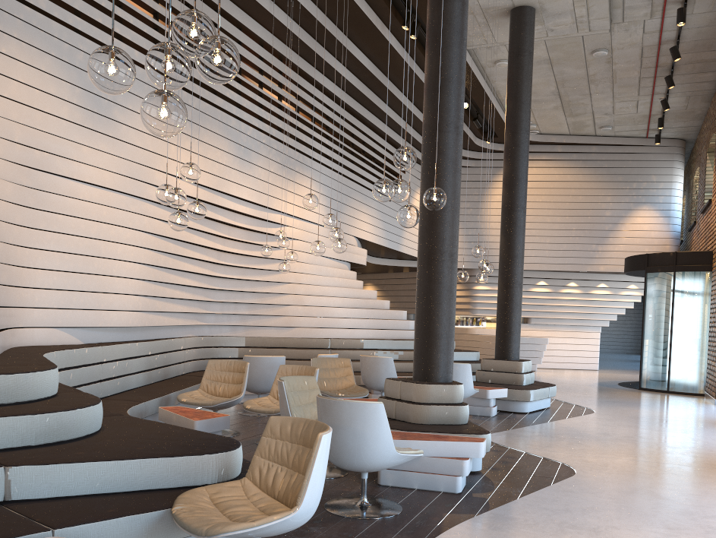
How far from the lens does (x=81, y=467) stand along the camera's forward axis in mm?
3080

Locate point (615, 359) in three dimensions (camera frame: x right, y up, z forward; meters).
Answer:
(10.16, -3.55, 26.29)

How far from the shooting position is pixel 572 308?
62.1 feet

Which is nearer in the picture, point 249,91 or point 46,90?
point 46,90

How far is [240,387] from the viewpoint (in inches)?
274

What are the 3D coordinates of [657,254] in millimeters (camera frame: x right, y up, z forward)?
(5994, 280, 13568)

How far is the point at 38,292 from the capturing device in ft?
20.2

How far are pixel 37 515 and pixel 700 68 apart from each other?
13.8m

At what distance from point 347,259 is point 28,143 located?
291 inches

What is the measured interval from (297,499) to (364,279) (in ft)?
63.4

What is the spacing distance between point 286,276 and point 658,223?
36.8ft

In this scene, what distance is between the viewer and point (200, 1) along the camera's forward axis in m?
8.81

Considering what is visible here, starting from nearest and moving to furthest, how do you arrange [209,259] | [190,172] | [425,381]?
[190,172] < [425,381] < [209,259]

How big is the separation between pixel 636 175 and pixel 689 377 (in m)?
6.70

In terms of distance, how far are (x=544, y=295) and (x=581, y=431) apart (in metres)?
11.2

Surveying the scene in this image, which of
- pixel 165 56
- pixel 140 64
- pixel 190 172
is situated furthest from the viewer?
pixel 140 64

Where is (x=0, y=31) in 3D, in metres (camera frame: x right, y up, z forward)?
(-3.04, 2.00, 5.92)

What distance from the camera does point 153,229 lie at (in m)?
7.82

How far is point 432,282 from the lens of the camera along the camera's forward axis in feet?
20.1

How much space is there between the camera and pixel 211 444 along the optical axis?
142 inches

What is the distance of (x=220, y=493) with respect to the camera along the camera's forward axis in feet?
10.4

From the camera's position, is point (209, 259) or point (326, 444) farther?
point (209, 259)

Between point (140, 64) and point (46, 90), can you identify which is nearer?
point (46, 90)
